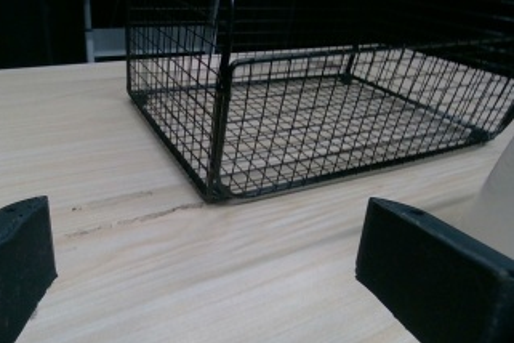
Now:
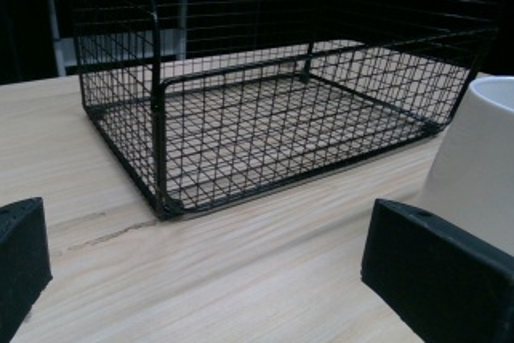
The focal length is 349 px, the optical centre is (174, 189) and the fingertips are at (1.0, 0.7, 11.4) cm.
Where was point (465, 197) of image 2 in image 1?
out of view
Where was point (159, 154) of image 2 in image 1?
[217, 136]
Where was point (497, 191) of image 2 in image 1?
out of view
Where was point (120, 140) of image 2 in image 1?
[167, 124]
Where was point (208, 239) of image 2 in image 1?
[255, 225]
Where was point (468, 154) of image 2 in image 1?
out of view
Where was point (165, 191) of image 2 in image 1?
[218, 174]
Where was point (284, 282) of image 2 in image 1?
[330, 272]
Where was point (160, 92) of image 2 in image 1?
[228, 72]
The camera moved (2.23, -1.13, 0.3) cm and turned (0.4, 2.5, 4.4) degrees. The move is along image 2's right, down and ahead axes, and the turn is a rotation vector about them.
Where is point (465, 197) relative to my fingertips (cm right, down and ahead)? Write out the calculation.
Match in image 1: out of view, so can't triangulate
Estimated depth ≈ 16.8 cm
Right of the camera ≈ 14.2 cm
Down from the camera ≈ 0.4 cm
From the fingertips = (right, down, depth) − fingertips = (14.2, 0.4, 16.8) − (1.0, 0.7, 11.4) = (13.2, -0.3, 5.4) cm
Between the fingers? no
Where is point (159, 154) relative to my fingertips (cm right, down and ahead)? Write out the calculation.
Match in image 1: (217, 136)
Lens distortion: small
Without the rotation = (217, 136) rotated by (-0.4, -2.5, -4.4) degrees = (198, 136)
Parallax in x = 198 − 159 = 39 px
Pixels from centre = 198 − 174 = 24 px
Depth = (focal length × move right − pixels from centre × move ahead) ÷ parallax = (349 × 2.23 − 24 × 0.3) ÷ 39 = (778.27 − 7.2) ÷ 39 = 771.07 ÷ 39 = 19.8 cm
Right of the camera = (x − centre x) × depth ÷ focal length = (159 − 174) × 19.8 ÷ 349 = -0.9 cm
Down from the camera = (y − centre y) × depth ÷ focal length = (154 − 189) × 19.8 ÷ 349 = -2.0 cm
From the fingertips = (right, down, depth) − fingertips = (-0.9, -2.0, 19.8) − (1.0, 0.7, 11.4) = (-1.9, -2.7, 8.4) cm
Between the fingers? no
